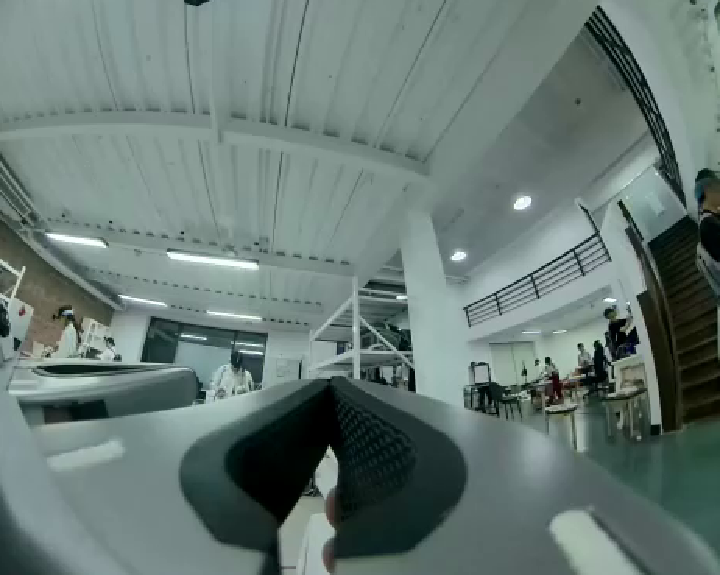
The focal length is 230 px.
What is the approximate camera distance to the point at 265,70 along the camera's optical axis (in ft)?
3.68

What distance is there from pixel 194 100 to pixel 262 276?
3117 mm

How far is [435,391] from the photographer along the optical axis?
5.029 ft

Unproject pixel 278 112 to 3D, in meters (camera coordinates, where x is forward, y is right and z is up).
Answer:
(1.424, -0.596, 1.310)

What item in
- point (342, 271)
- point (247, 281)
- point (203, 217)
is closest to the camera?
point (203, 217)

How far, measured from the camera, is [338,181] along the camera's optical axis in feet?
6.93

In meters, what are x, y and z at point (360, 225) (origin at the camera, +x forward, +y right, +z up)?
(2.750, 0.016, 0.745)

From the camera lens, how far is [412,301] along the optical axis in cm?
193.2

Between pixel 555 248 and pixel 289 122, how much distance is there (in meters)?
8.00

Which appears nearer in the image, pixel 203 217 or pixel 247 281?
pixel 203 217

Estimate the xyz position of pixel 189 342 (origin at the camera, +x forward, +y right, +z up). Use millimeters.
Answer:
(5287, -4472, -1542)

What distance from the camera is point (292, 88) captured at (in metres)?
1.26

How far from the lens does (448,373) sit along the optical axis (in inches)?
63.26

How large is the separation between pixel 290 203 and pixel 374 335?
63.83 inches

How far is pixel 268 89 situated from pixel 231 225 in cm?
141.9

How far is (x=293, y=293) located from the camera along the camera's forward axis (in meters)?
4.75

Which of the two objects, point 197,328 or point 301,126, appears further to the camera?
point 197,328

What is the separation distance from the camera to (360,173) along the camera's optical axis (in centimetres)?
204.5

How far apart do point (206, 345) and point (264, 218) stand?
4711 mm

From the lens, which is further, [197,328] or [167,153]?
[197,328]

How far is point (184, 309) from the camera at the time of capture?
5339 mm

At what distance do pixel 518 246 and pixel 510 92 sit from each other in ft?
25.18

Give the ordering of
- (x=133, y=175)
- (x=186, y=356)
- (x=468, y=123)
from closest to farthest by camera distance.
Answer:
(x=468, y=123) < (x=133, y=175) < (x=186, y=356)
